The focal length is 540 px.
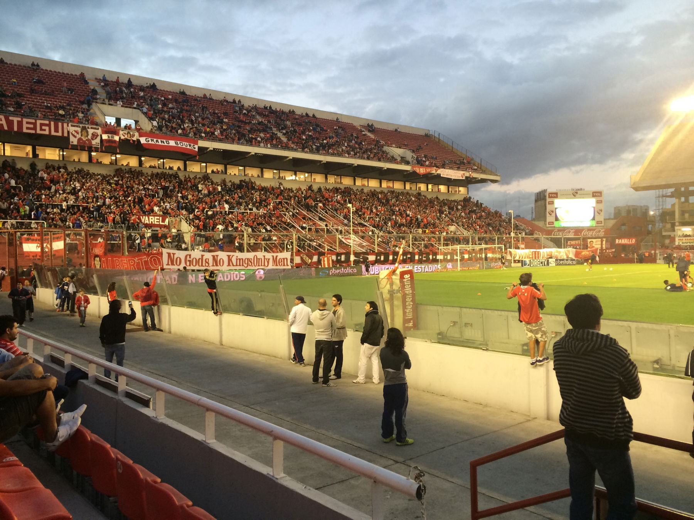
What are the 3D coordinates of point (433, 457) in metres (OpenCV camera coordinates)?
(1.12, 2.55, 6.92)

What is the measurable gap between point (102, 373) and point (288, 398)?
4698 millimetres

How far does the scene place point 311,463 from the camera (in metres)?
6.70

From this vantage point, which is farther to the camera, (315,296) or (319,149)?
(319,149)

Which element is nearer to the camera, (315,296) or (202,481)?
(202,481)

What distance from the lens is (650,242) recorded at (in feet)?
250

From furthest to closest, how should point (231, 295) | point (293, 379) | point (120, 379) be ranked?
point (231, 295)
point (293, 379)
point (120, 379)

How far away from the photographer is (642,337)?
786 centimetres

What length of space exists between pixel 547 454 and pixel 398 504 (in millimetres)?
2507

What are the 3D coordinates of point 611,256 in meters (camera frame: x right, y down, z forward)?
(30.33, -0.38, 61.53)

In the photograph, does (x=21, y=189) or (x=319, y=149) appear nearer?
(x=21, y=189)

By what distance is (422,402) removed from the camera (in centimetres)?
961

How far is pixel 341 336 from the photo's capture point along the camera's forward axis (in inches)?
439

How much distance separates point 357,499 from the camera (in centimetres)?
566

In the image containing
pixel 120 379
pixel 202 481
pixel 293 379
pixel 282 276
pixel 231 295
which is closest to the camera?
pixel 202 481

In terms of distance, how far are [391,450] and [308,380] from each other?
4.33 metres

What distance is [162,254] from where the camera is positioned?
993 inches

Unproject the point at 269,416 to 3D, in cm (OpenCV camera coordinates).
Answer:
(-126, 256, 876)

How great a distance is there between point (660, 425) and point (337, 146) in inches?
2329

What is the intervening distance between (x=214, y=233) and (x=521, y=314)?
24.2 meters

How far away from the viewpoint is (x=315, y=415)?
8.78 meters

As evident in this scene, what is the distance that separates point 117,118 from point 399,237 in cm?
2817

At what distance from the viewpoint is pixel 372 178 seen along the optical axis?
70.1 m
